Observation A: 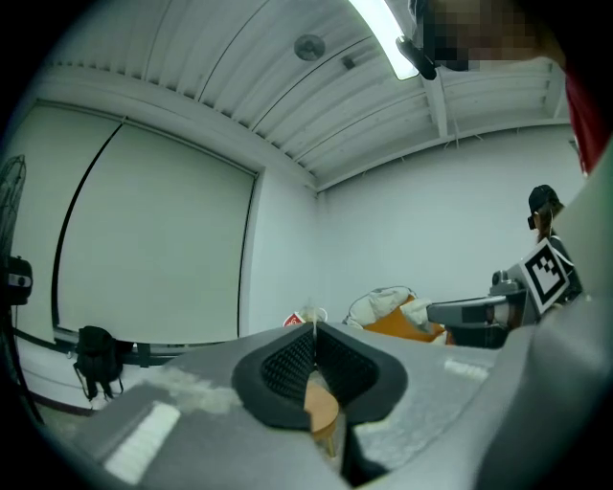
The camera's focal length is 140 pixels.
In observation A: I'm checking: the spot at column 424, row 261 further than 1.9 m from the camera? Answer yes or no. no
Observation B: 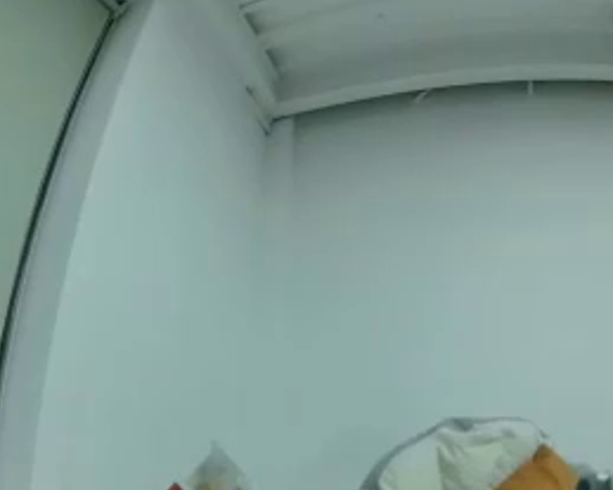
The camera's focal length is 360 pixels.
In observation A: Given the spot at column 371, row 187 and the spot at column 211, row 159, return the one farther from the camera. the spot at column 371, row 187
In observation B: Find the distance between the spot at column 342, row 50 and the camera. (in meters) 1.89 m
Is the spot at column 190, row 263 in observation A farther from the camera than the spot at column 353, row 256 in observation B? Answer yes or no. no
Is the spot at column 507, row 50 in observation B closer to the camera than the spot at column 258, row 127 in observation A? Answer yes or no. no
